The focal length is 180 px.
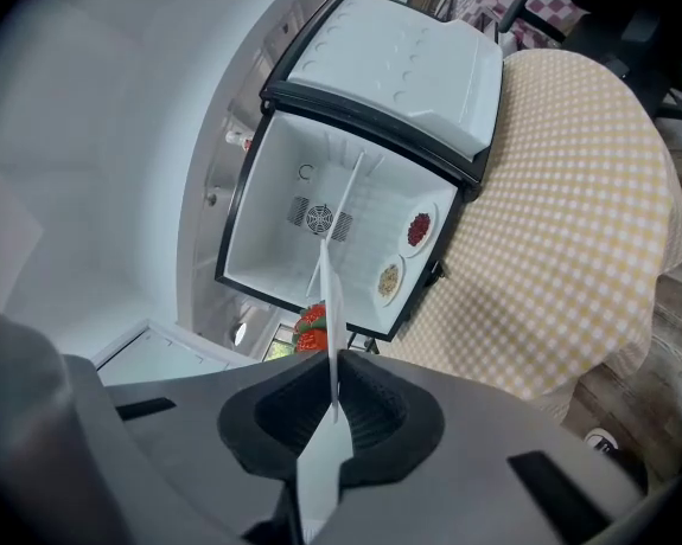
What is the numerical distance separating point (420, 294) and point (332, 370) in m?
0.41

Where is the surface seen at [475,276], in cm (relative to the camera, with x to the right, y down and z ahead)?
(25.2, 0.9, 29.4)

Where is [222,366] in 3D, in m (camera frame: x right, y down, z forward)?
(-0.972, 0.788, 1.218)

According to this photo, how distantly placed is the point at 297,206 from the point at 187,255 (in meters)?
1.41

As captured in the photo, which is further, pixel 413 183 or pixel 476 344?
pixel 413 183

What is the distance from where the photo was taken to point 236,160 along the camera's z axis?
9.052ft

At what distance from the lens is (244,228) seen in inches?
14.65

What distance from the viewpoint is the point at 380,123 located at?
9.69 inches

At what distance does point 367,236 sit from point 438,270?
251mm

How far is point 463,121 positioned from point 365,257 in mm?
436

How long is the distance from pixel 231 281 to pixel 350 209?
38.8 centimetres

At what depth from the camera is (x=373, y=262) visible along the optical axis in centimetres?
57.8

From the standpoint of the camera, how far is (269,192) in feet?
1.33

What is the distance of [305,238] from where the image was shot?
21.87 inches

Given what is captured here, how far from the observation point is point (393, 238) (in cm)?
55.2

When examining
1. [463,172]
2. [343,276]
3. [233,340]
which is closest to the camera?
[463,172]

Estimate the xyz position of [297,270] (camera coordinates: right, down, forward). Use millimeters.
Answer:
(-139, -5, 555)

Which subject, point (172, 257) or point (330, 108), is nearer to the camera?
point (330, 108)

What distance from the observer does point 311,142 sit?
1.197 feet

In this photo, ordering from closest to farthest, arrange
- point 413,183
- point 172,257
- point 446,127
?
point 446,127 → point 413,183 → point 172,257

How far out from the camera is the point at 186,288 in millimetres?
1378

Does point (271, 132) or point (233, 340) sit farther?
point (233, 340)

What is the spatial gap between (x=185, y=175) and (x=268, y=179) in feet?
3.98
